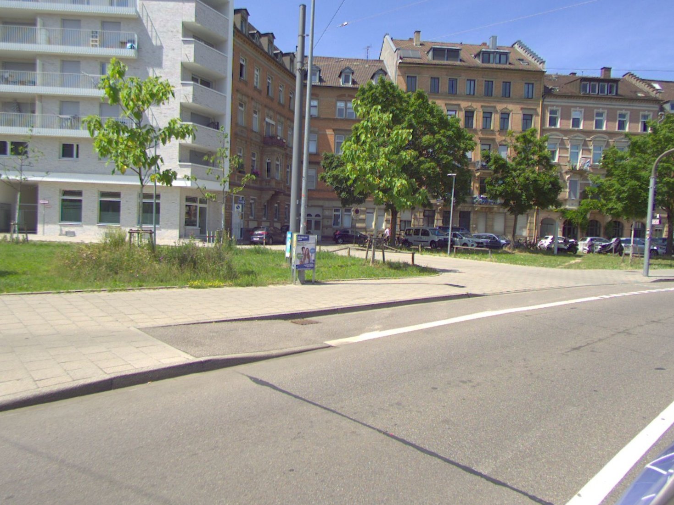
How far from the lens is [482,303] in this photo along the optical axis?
10.8m

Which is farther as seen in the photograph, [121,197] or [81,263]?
[121,197]

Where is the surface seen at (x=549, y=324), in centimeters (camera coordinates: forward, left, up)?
(856, -376, -122)

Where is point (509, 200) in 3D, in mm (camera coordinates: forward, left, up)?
(35558, -12861, 3794)

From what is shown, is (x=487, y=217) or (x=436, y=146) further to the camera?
(x=487, y=217)

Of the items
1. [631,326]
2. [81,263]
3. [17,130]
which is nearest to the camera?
[631,326]

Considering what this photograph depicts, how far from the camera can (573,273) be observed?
19.8 metres

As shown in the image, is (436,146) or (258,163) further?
(258,163)

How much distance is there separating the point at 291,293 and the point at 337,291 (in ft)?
4.30

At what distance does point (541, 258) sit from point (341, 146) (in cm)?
1641

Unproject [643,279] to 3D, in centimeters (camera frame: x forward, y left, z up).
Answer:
(2004, -1250, -103)

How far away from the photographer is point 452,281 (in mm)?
14617

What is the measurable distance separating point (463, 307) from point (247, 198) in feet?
99.4

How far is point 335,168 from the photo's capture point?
1294 inches

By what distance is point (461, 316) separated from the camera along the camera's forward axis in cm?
905

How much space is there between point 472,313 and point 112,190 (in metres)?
29.4

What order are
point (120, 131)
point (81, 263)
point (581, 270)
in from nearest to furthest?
point (81, 263), point (120, 131), point (581, 270)

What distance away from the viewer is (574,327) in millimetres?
8323

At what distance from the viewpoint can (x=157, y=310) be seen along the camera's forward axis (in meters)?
7.44

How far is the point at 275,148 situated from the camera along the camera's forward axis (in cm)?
4001

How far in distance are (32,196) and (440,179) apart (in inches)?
1298

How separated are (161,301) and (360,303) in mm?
3982

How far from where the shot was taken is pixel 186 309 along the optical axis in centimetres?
767
